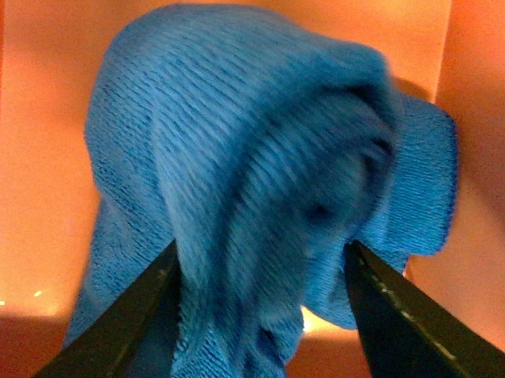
How distant is the blue towel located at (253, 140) from the gripper fingertips?
Options: 0.145 m | 0.040 m | 0.021 m | 0.076 m
Answer: 0.040 m
